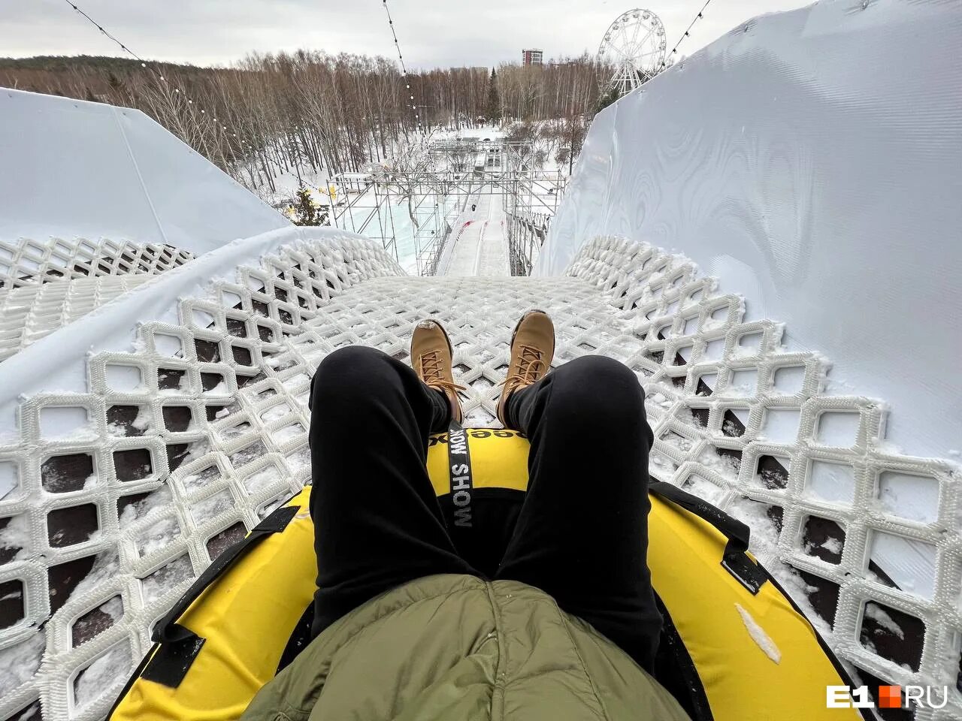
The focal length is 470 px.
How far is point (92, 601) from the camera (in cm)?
61.0
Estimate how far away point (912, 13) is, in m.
0.63
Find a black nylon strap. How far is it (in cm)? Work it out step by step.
Position in the image: (216, 569)
Edges: (153, 638), (288, 505)
Apparent size = √((288 − 153)² + (638 − 505)²) = 190 px
Real size ≈ 22.4 cm
Distance from the camera = focal length × real size ÷ apparent size = 470 × 22.4 ÷ 190 = 55.4 cm
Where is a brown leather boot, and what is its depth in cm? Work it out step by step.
Position in the image: (527, 354)
Edges: (502, 423), (543, 312)
Apparent size = √((543 − 502)² + (423 − 312)²) = 118 px
Real size ≈ 25.9 cm
Distance from the camera = focal length × real size ÷ apparent size = 470 × 25.9 ÷ 118 = 103.2 cm
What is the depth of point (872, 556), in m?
0.58
